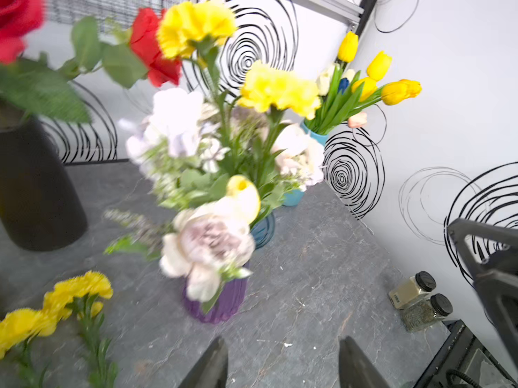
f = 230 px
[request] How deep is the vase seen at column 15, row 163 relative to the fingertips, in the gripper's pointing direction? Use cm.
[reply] 22 centimeters
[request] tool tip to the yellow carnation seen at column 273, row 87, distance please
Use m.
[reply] 0.18 meters
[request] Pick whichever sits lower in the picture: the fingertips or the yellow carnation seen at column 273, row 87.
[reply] The fingertips
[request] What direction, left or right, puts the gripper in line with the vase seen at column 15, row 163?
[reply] Left
